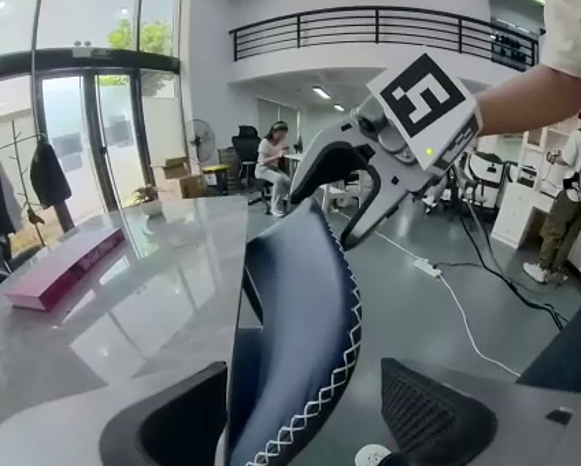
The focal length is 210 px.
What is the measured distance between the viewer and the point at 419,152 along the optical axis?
14.0 cm

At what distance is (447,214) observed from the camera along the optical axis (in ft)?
9.053

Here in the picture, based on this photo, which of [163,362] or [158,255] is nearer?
[163,362]

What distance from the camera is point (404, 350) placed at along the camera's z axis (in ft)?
2.851

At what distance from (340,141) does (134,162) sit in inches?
157.73

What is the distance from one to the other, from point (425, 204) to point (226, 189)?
3530 mm

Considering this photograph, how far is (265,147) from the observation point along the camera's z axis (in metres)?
2.656

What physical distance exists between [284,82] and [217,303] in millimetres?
5930

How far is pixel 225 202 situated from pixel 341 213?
230.1 cm

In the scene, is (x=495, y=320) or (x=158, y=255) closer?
(x=158, y=255)

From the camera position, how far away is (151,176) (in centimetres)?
328.6

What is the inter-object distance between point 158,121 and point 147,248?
4069mm

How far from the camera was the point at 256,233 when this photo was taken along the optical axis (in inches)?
87.57

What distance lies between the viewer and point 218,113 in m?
4.131

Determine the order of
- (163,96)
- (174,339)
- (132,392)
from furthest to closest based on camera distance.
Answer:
(163,96)
(174,339)
(132,392)

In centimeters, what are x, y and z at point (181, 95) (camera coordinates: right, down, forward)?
(-208.8, -268.4, 346.9)

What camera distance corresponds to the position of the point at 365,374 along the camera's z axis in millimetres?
788

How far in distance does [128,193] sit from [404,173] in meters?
4.005

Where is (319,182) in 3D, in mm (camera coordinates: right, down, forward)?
(35, -61, 250)

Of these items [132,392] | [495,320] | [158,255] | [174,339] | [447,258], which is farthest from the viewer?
[447,258]

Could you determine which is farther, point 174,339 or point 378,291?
point 378,291

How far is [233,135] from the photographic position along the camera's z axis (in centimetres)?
469.9

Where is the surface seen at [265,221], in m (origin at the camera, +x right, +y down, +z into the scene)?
(-0.310, -0.144, 2.534)
